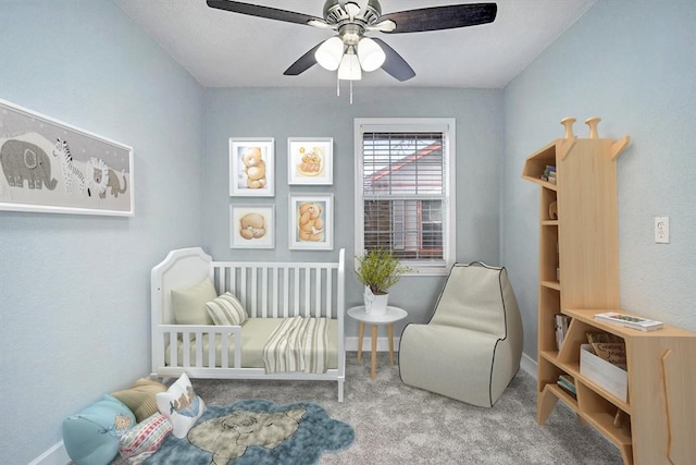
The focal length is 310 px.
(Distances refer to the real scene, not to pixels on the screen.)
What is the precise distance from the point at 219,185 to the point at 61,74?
150 centimetres

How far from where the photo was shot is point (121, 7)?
1883 mm

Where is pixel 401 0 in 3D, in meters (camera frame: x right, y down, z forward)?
(0.31, -1.35, 1.80)

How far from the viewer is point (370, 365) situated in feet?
8.73

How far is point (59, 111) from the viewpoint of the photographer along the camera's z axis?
4.97ft

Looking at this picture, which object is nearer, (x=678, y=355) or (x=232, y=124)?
(x=678, y=355)

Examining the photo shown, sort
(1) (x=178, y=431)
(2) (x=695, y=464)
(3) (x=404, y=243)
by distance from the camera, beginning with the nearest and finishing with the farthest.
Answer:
(2) (x=695, y=464), (1) (x=178, y=431), (3) (x=404, y=243)

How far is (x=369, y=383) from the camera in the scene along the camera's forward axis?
2.35m

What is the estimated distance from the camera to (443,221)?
3021mm

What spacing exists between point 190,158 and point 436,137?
2.30 meters

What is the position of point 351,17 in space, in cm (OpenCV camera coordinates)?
(2, -100, 143)

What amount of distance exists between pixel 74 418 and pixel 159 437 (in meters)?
0.39

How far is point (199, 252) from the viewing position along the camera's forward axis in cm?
267

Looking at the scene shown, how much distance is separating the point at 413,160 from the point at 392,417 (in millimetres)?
2182

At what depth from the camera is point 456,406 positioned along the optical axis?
204cm

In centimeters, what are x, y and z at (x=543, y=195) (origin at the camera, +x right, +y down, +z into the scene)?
(120, -23, 189)

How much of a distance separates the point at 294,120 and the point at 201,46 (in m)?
0.92

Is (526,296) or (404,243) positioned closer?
(526,296)

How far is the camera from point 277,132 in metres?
2.95

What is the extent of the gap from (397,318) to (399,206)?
1104mm

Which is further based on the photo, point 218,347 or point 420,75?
point 420,75

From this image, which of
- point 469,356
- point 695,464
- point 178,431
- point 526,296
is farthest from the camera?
point 526,296

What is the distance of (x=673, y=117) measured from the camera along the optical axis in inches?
55.5
